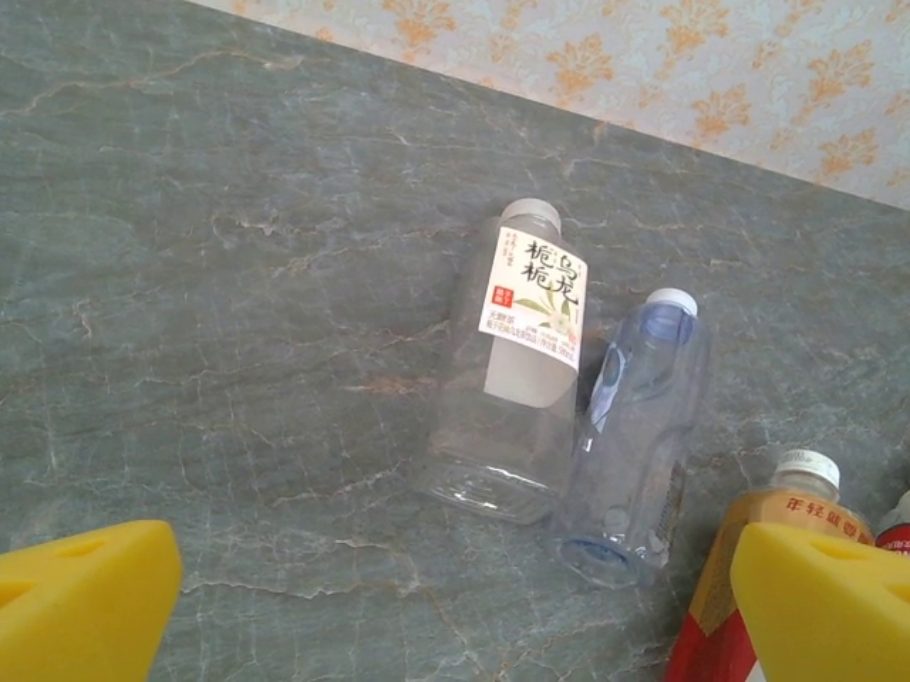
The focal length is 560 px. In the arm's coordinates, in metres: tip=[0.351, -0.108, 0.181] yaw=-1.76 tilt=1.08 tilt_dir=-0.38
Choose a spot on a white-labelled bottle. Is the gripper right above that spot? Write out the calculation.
White-labelled bottle: pixel (525, 375)
Going straight down, the gripper lands at: (326, 651)
Offset right in the picture ≈ 0.074 m
Offset up in the picture ≈ 0.114 m
Picture right, in the arm's axes = (cos(yaw), sin(yaw)) = (cos(-1.76), sin(-1.76)) = (-0.188, -0.982)
Picture up, in the arm's axes = (-sin(yaw), cos(yaw)) = (0.982, -0.188)
Move = offset right × picture right + offset up × picture up = 0.074 × (-0.188, -0.982) + 0.114 × (0.982, -0.188) = (0.098, -0.094) m
Target = tip + move = (0.351, -0.108) + (0.098, -0.094) = (0.449, -0.202) m
Length of the move = √(0.098² + (-0.094)²) = 0.136 m
Lined up (within 0.02 m)? 0.136 ≥ 0.02, so no
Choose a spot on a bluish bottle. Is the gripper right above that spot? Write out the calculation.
Bluish bottle: pixel (633, 428)
Going straight down, the gripper lands at: (326, 651)
Offset right in the picture ≈ 0.130 m
Offset up in the picture ≈ 0.095 m
Picture right, in the arm's axes = (cos(yaw), sin(yaw)) = (cos(-1.76), sin(-1.76)) = (-0.188, -0.982)
Picture up, in the arm's axes = (-sin(yaw), cos(yaw)) = (0.982, -0.188)
Move = offset right × picture right + offset up × picture up = 0.130 × (-0.188, -0.982) + 0.095 × (0.982, -0.188) = (0.069, -0.146) m
Target = tip + move = (0.351, -0.108) + (0.069, -0.146) = (0.420, -0.254) m
Length of the move = √(0.069² + (-0.146)²) = 0.161 m
Lined up (within 0.02 m)? 0.161 ≥ 0.02, so no
